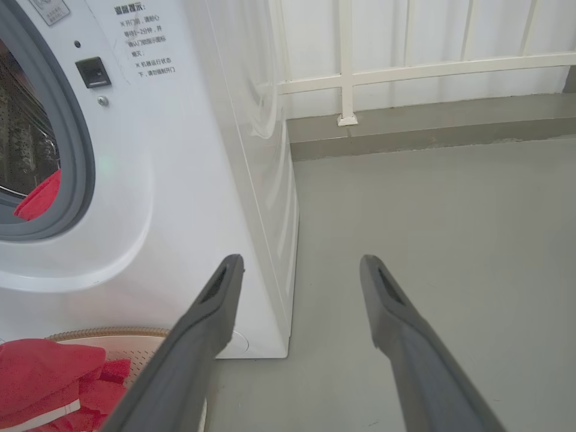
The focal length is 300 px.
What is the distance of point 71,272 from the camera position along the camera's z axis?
40.9 cm

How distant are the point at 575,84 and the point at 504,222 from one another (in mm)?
917

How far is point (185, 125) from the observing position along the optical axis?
25.5cm

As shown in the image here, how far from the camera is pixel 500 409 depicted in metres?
0.39

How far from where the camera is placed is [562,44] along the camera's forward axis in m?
1.07

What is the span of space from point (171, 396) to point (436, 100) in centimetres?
143.2

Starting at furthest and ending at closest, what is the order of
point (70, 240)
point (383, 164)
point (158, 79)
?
point (383, 164)
point (70, 240)
point (158, 79)

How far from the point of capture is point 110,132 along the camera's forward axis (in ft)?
0.94

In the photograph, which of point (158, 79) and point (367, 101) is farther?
point (367, 101)

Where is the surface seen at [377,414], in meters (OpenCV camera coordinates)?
(0.137, 0.303, 0.421)

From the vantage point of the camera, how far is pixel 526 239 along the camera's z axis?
2.164ft

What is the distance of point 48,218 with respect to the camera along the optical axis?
13.91 inches

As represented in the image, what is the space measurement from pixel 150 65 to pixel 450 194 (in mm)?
838

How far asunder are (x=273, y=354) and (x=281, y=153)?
374 millimetres

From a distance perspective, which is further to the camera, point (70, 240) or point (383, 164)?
point (383, 164)

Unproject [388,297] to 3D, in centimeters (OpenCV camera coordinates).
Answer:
(2.9, 2.4, 8.4)

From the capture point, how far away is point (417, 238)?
721 millimetres

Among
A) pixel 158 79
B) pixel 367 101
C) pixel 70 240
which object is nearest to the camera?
pixel 158 79

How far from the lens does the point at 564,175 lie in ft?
2.72

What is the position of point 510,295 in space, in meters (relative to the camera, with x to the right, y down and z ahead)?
(0.435, 0.155, 0.549)

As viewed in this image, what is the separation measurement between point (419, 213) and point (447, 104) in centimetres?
66.7

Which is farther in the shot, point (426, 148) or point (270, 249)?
point (426, 148)

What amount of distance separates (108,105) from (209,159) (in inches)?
3.97
